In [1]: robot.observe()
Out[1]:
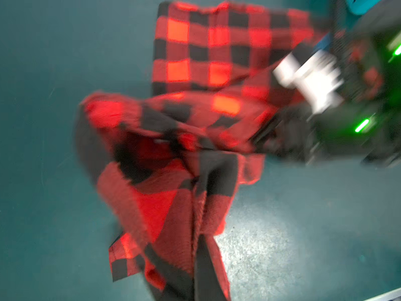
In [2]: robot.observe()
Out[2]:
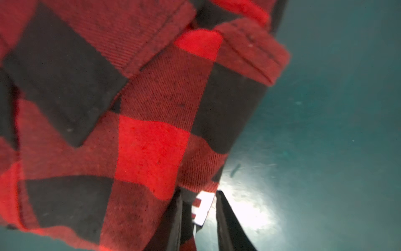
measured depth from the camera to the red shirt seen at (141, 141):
8 centimeters
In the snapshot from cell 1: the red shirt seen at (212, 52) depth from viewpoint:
30 centimeters
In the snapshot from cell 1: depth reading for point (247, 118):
27 centimeters
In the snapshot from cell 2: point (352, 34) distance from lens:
8 centimeters
